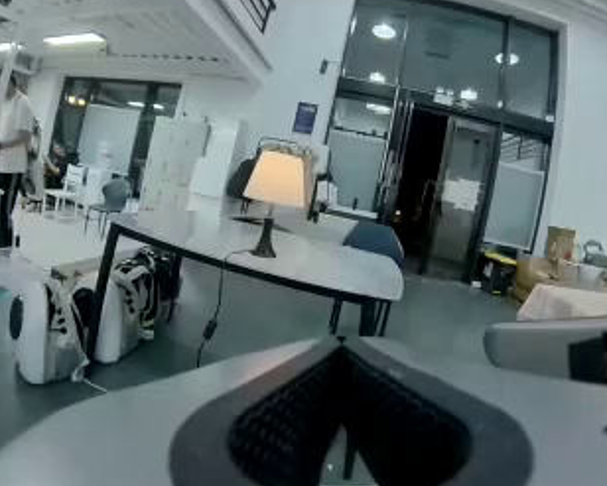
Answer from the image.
### what is distance of the spot at (509, 213) to the camera
Options: 3.9 meters | 2.7 meters
3.9 meters

### Of the two, the spot at (525, 180) and the spot at (117, 60), which is closest to the camera?
Options: the spot at (117, 60) | the spot at (525, 180)
the spot at (525, 180)

### If I'm looking through this camera, how far away is the spot at (371, 160)?
Options: 7.6 meters | 25.1 meters | 13.8 meters | 4.1 meters
4.1 meters

### distance from camera to the spot at (403, 331)?
Options: 2.4 meters | 1.3 meters
2.4 meters

### What is the true 3D distance from the spot at (136, 119) to the spot at (403, 331)?
Options: 5.3 meters | 2.6 meters
5.3 meters

### How far into the scene is the spot at (136, 119), counting from the camera?
Options: 4.7 meters | 10.3 meters
4.7 meters

